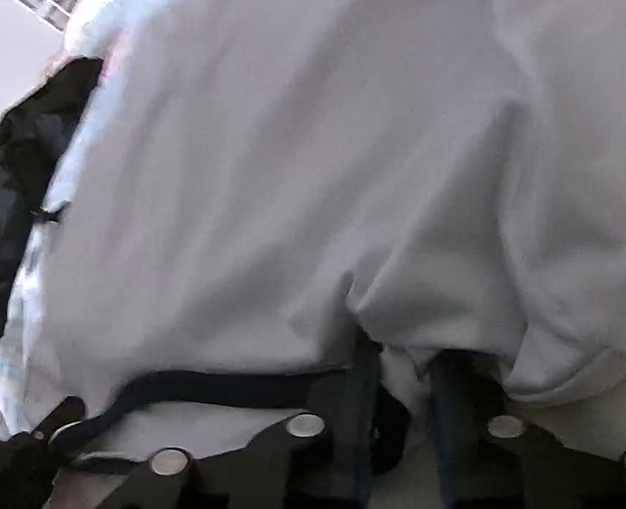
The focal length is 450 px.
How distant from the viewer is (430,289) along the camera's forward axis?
101 millimetres

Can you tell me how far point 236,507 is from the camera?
6.5cm

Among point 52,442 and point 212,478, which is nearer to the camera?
point 212,478

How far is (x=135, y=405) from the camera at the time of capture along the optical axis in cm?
18.2

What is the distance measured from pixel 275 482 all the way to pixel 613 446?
0.073 m

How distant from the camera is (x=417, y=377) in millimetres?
106

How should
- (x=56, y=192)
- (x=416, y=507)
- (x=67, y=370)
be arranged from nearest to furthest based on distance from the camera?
(x=416, y=507)
(x=67, y=370)
(x=56, y=192)

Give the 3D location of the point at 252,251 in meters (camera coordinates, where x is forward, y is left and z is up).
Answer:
(0.146, 0.020, 0.001)

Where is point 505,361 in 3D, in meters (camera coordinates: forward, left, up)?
(0.095, -0.043, -0.025)

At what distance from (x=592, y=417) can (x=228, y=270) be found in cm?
11.7

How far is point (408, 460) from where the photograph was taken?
0.350 ft

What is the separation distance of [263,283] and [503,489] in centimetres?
9.3

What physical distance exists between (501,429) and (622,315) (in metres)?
0.033

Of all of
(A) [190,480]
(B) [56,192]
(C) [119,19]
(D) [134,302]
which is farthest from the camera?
(C) [119,19]

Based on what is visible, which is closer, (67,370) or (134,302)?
(134,302)

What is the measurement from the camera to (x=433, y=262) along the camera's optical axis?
0.101m

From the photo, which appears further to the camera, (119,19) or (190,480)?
(119,19)

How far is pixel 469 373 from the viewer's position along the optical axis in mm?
94

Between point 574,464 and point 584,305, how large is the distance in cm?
3.2

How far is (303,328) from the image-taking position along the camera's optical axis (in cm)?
12.3

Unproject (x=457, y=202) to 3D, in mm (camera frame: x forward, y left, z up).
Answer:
(100, -33, 12)

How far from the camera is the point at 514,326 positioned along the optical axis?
94 millimetres

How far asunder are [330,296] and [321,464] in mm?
50
